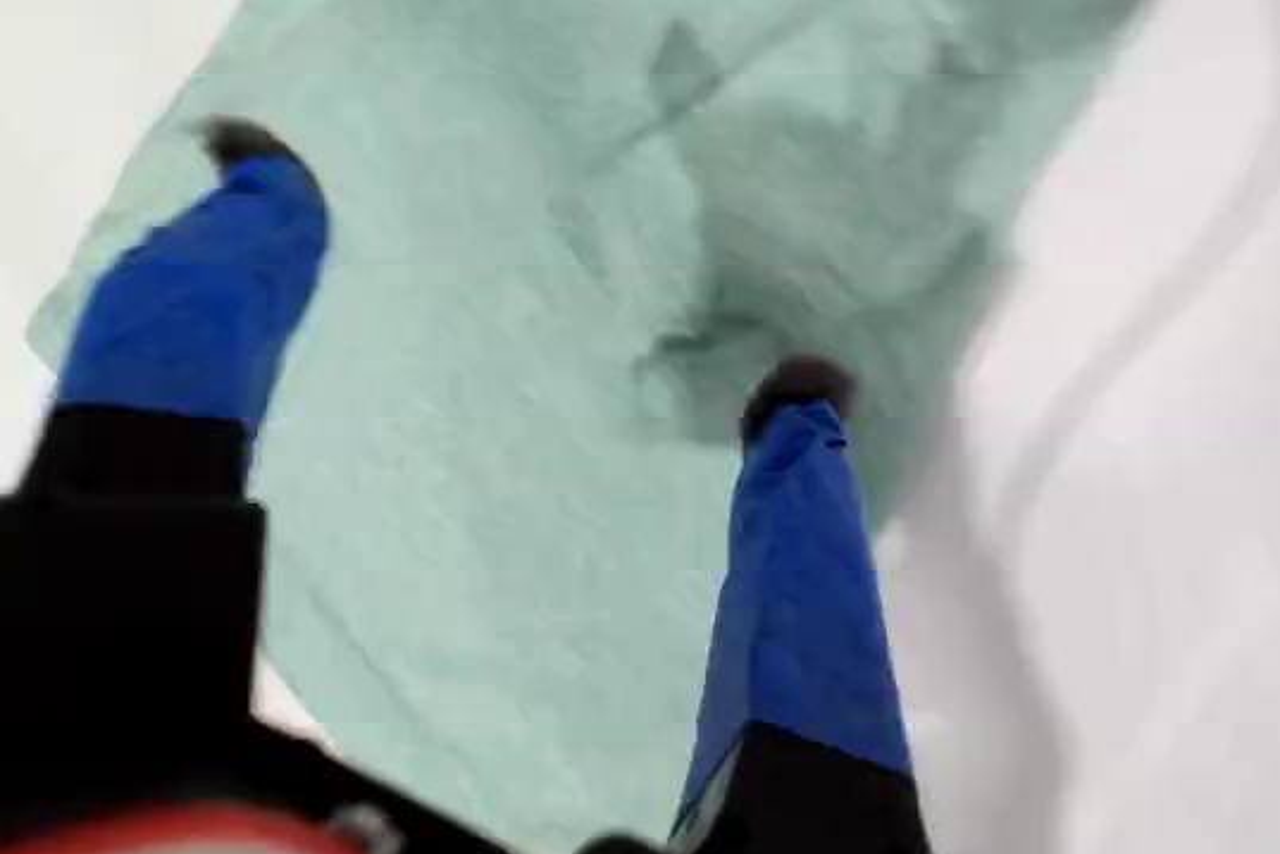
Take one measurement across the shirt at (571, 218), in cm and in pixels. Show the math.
Physical span: about 28.3 cm
Opposite edges: (237, 12), (919, 433)
Apparent span = sqrt((919 - 237)^2 + (433 - 12)^2) = 801 px
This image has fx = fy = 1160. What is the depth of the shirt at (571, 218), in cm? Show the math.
Distance = focal length * physical span / apparent span = 1160 * 28.3 / 801 = 41.0 cm
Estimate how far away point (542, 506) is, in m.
0.410
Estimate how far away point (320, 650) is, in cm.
45.4
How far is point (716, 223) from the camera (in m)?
0.368
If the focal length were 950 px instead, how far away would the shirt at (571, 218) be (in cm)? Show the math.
Distance = focal length * physical span / apparent span = 950 * 28.3 / 801 = 33.6 cm
